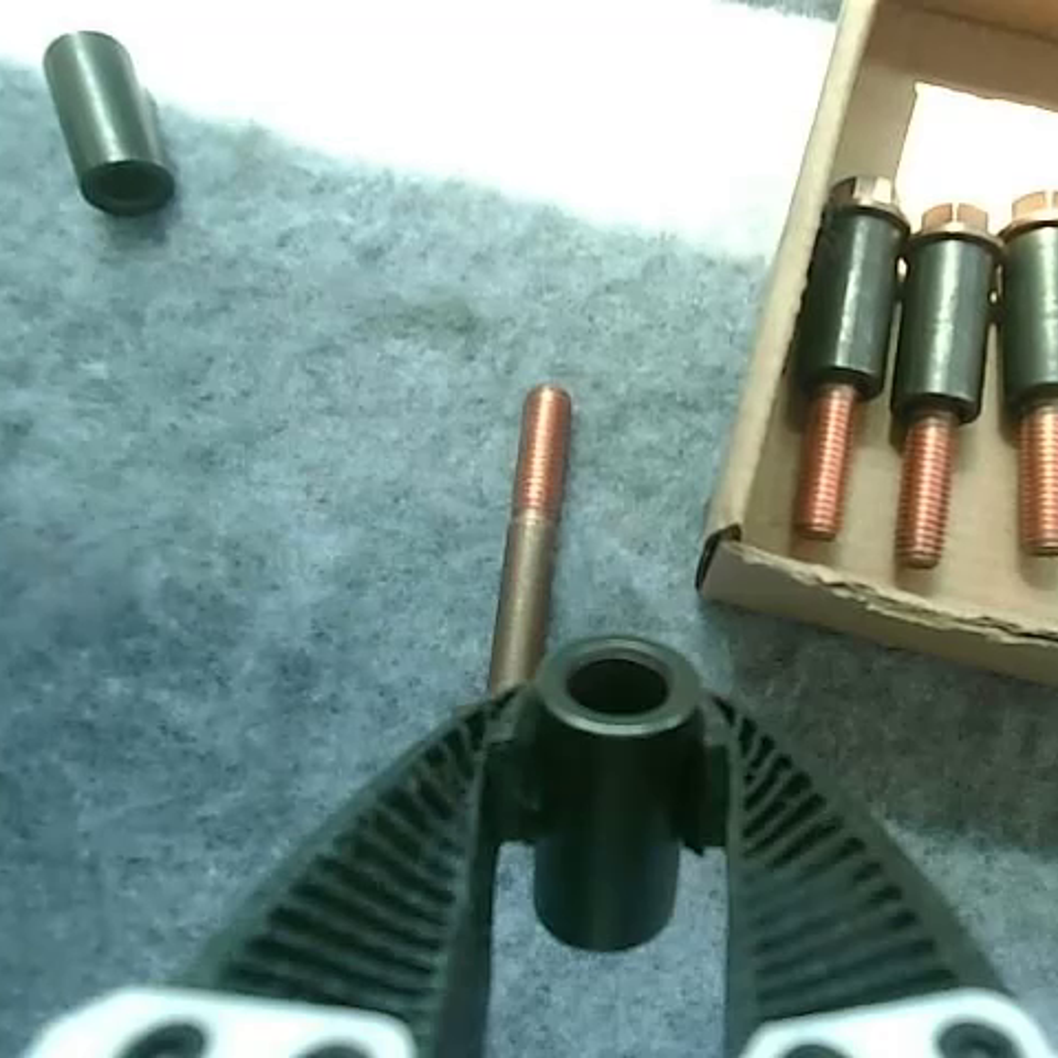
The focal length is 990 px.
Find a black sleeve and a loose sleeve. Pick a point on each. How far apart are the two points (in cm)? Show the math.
Black sleeve: at (602, 796), depth ≈ 11.3 cm
Loose sleeve: at (111, 122), depth ≈ 20.1 cm
Gap in the image plane ≈ 15.4 cm
Depth gap = 20.1 − 11.3 = 8.8 cm
Distance = √(gap in the image plane² + depth gap²) = √(15.4² + 8.8²) = 17.7 cm
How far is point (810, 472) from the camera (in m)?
0.20
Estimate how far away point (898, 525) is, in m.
0.20
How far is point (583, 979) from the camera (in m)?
0.18
